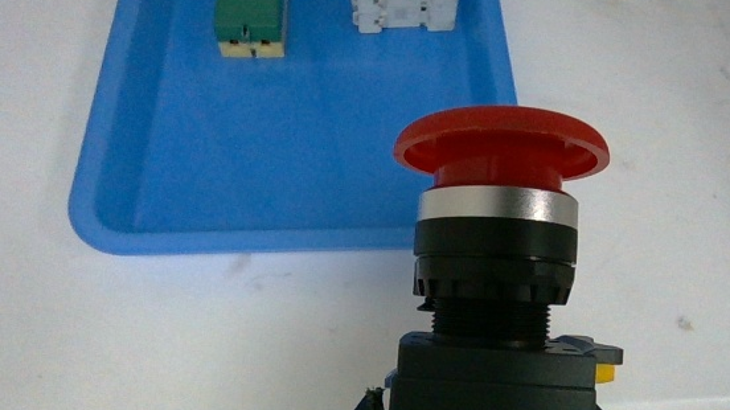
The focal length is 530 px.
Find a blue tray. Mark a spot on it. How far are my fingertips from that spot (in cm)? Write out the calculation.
Where the fingertips would meet: at (468, 395), depth: about 10.2 cm
Blue tray: at (213, 154), depth: about 34.2 cm
Ahead = object depth - fingertip depth = 34.2 - 10.2 = 24.0 cm
Right of the fingertips: about -14.5 cm
Down from the fingertips: about -10.6 cm
Distance = sqrt(ahead^2 + right^2 + down^2) = sqrt(24.0^2 + (-14.5)^2 + (-10.6)^2) = 30.0 cm
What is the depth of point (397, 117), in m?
0.36
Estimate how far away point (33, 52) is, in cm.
36.5
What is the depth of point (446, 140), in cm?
8.5
